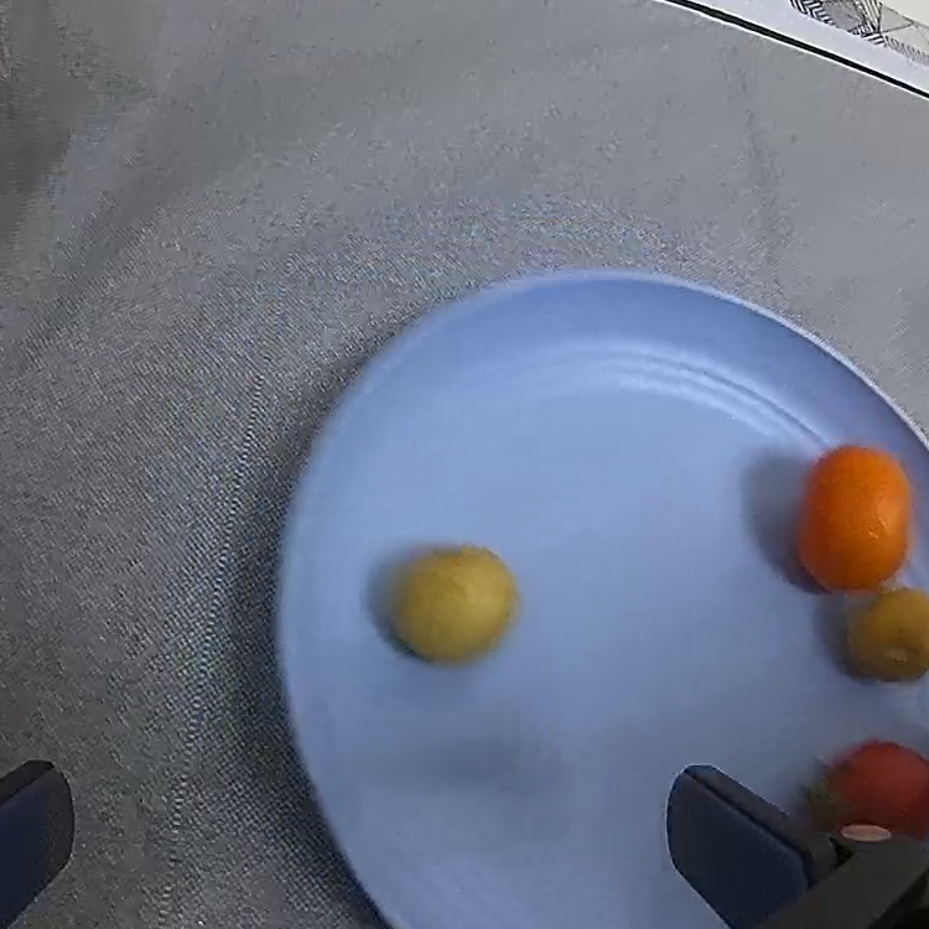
Does the yellow-green fruit at pixel [453, 603] have a width larger than 60 mm? True or false?

false

Please report the distance between the lens and the light blue plate. Tell me briefly.

The depth of the light blue plate is 236 mm.

Tell me how far into the scene the yellow-orange fruit at pixel [896, 634] sits, measured from the camera. Tell me briefly.

The yellow-orange fruit at pixel [896, 634] is at a depth of 205 mm.

